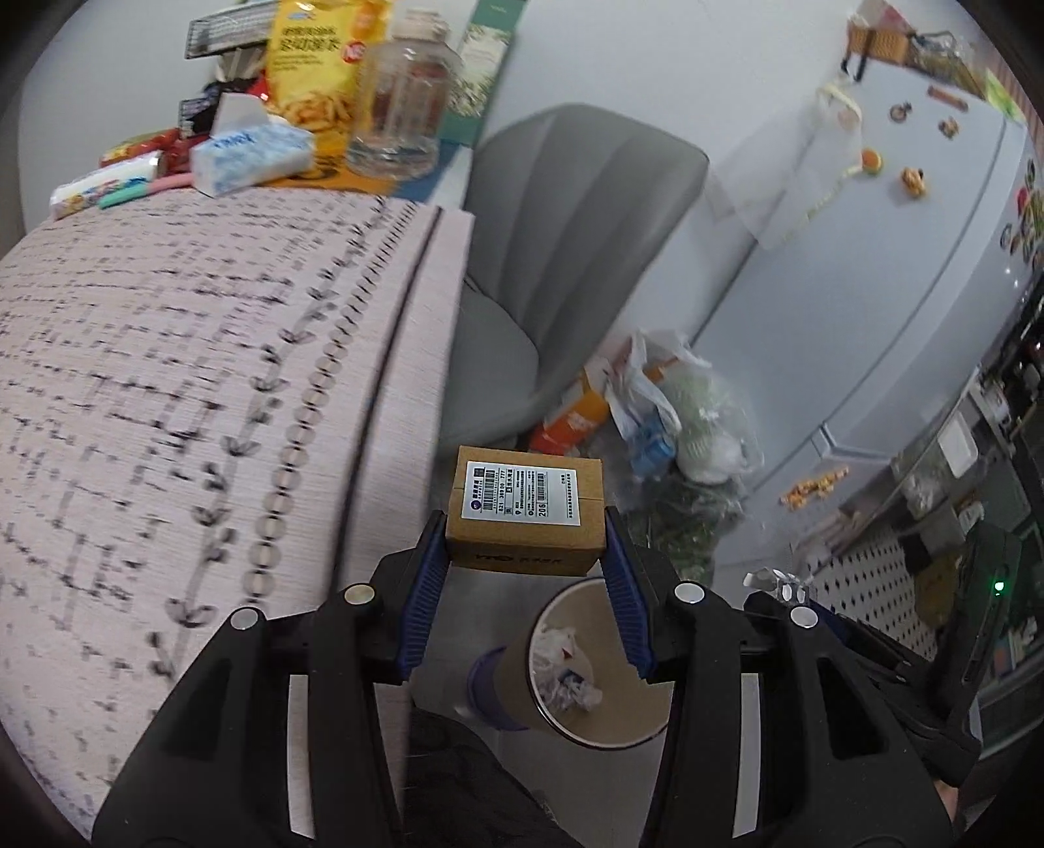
Grasp planning: width of the small cardboard box located at (x=523, y=513)?
[A] 8.5 cm [B] 4.4 cm
=> [B] 4.4 cm
The small cardboard box located at (x=523, y=513) is how far from the camera?
[A] 11.1 cm [B] 2.3 cm [C] 5.1 cm
=> [A] 11.1 cm
